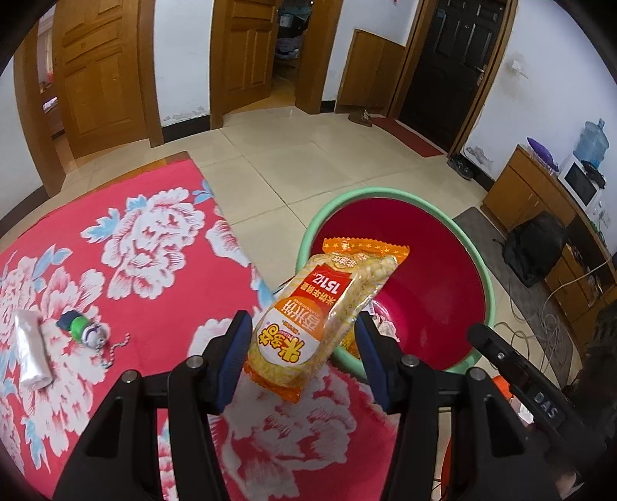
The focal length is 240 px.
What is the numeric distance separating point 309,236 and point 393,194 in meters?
0.135

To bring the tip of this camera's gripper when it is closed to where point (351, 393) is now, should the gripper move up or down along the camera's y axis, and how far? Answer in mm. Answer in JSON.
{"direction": "down", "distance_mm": 61}

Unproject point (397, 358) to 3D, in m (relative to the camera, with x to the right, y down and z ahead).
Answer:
(0.035, 0.039, 0.078)

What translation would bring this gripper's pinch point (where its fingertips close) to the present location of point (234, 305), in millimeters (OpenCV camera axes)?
(-52, 2, 36)

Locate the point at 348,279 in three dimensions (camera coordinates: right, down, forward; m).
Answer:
(0.020, 0.012, 0.111)

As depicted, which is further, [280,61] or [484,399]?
[280,61]

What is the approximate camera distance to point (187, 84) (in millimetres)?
1076

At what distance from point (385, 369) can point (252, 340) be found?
0.216 ft

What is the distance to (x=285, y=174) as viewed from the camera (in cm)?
120.5

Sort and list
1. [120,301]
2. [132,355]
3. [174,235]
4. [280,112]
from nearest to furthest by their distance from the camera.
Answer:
[132,355], [120,301], [174,235], [280,112]

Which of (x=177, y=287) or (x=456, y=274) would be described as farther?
(x=456, y=274)

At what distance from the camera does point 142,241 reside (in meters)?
0.186

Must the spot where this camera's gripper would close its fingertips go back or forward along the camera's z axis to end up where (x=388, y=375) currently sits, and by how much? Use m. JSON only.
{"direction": "back", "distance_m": 0.061}

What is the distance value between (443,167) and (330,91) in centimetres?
119.3

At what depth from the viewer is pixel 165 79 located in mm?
952

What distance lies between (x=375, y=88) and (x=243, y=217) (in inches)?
79.47

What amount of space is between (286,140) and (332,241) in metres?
1.530

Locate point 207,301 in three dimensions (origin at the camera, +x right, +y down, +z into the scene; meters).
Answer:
(-0.073, 0.035, 0.164)

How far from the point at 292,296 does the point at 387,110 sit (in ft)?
9.052

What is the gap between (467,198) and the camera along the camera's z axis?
143.6 cm

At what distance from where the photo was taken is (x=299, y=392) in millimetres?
100

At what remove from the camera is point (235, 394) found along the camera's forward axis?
0.421ft

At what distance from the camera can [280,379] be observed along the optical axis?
0.098 m

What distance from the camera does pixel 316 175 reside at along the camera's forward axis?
4.071 ft

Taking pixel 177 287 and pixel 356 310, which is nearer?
pixel 356 310

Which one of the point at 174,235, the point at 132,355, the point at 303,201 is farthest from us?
the point at 303,201

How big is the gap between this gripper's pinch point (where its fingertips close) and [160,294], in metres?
0.118
